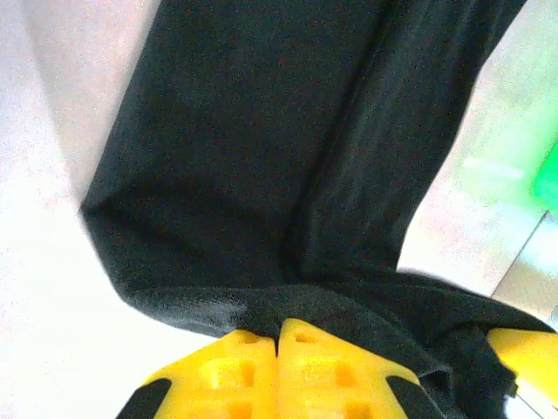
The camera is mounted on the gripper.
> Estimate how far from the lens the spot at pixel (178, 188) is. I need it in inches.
Roughly 6.1 inches
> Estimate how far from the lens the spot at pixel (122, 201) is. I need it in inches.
Roughly 5.6 inches
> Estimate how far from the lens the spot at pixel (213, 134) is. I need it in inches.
Roughly 6.2 inches
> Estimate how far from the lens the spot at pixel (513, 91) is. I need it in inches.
Roughly 12.6 inches
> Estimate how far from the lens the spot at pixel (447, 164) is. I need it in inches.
Roughly 12.0 inches
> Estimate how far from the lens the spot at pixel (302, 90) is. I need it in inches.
Roughly 6.9 inches
